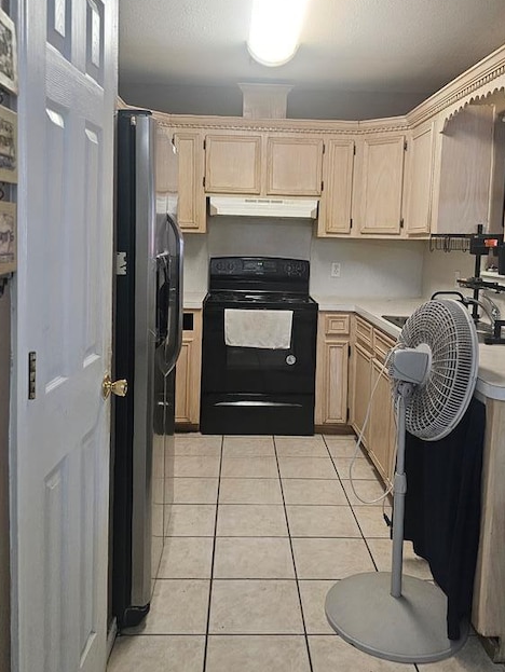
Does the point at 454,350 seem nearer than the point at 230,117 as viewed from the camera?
Yes

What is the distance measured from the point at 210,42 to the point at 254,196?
1.10 meters

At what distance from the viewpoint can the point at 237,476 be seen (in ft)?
10.9

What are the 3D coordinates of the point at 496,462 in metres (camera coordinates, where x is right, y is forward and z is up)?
(0.78, 1.86, -0.40)

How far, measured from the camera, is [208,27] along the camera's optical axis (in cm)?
298

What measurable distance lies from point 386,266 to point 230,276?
1.25 metres

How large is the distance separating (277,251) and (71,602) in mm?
3280

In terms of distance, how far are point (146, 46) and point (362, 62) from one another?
4.46ft

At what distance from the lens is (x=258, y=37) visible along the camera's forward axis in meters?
2.84

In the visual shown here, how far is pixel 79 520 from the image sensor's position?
1483 mm

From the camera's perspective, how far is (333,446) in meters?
3.85

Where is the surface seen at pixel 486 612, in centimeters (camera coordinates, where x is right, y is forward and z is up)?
(76, 192, -89)

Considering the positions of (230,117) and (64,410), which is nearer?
(64,410)

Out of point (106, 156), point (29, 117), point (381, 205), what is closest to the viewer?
point (29, 117)

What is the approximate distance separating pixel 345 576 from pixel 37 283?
185cm

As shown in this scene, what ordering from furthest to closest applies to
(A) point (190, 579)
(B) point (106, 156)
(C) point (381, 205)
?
(C) point (381, 205)
(A) point (190, 579)
(B) point (106, 156)

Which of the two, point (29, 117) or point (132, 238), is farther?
point (132, 238)

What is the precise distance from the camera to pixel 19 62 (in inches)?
38.8

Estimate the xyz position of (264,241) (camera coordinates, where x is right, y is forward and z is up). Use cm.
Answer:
(10, 439, 74)

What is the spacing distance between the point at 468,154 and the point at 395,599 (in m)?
2.30

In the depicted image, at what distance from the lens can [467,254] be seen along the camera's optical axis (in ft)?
11.6

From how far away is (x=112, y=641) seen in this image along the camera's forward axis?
77.4 inches

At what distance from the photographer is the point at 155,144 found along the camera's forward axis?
5.96 feet
